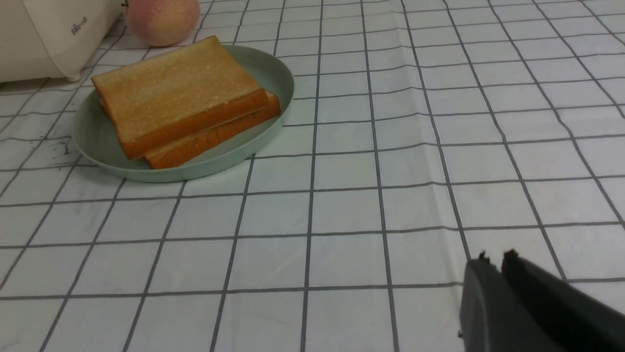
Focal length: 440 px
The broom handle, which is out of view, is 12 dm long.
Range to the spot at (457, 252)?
0.26m
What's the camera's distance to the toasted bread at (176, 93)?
0.35m
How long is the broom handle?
12 dm
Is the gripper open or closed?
Can't tell for sure; only part of it shows
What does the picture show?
Two slices of toast sit on a greenish plate on a white tiled surface, with a round pinkish object and part of a cream-coloured object behind, and a dark gripper at the lower right.
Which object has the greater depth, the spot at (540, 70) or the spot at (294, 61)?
The spot at (294, 61)
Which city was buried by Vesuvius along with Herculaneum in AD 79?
Pompeii was buried by the eruption of Vesuvius in AD 79.
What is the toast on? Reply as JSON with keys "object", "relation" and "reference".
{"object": "toast", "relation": "on", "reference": "plate"}
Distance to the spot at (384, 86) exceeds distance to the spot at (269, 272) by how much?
0.13m
